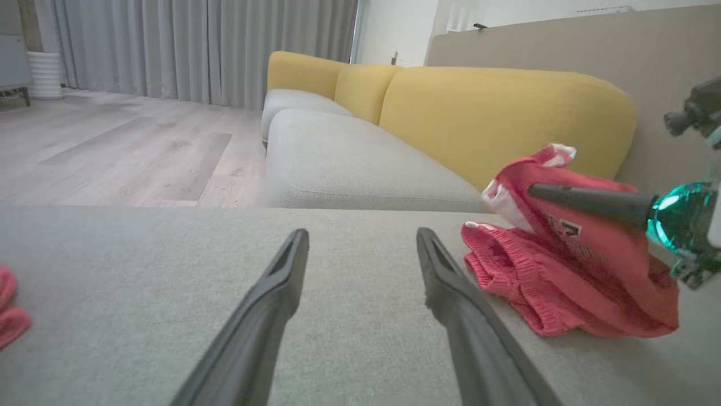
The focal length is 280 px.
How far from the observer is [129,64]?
2.735 metres

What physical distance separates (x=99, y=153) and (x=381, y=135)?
1.439m

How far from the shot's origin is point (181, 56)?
284.6 centimetres

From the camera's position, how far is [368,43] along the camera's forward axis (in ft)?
9.074

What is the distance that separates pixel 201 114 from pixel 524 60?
2618 millimetres

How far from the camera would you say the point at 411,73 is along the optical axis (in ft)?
4.425

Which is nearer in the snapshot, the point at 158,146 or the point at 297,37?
the point at 158,146

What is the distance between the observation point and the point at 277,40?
10.039 feet

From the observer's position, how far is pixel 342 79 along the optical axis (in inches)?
93.19

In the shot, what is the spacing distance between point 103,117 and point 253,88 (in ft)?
5.267

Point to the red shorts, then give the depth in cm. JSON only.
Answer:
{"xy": [563, 281], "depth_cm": 23.1}

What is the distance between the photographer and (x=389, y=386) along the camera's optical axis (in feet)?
0.568

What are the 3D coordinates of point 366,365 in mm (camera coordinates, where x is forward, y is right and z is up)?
(183, 3, -100)

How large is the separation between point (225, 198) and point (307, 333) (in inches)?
43.62

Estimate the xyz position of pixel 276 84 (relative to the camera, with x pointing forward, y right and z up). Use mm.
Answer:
(2536, -802, 1217)

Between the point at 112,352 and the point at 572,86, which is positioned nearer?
the point at 112,352

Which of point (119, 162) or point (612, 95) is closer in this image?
point (612, 95)

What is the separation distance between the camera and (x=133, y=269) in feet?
0.726
